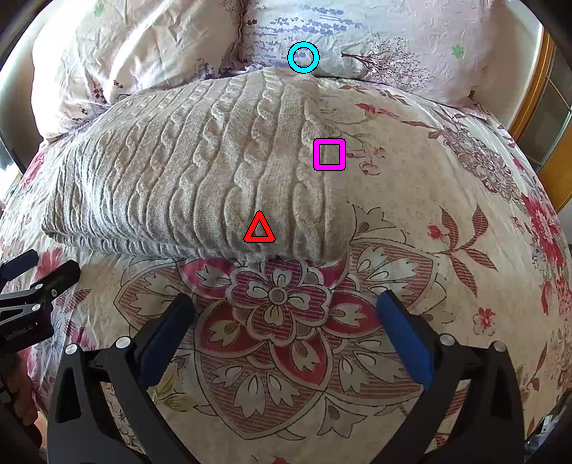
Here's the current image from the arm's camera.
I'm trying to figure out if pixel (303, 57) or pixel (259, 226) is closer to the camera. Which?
pixel (259, 226)

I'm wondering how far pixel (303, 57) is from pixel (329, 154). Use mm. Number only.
241

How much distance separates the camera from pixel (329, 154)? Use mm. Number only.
102

